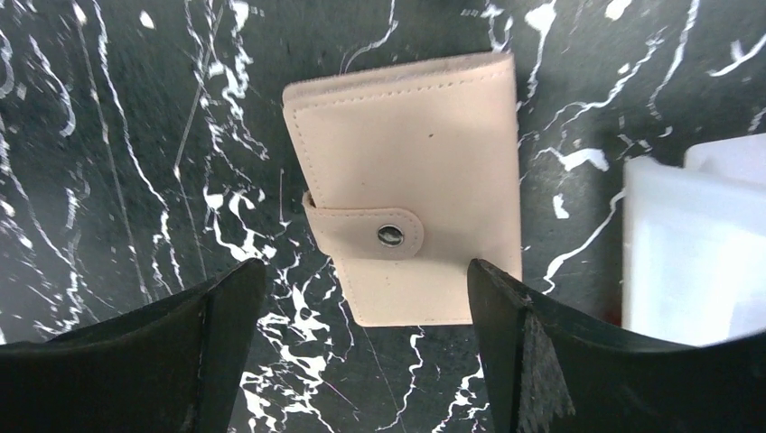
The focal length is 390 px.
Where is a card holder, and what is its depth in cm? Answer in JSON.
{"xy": [403, 130], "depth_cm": 12.3}
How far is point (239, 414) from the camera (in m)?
0.28
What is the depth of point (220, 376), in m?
0.11
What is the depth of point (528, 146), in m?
0.14
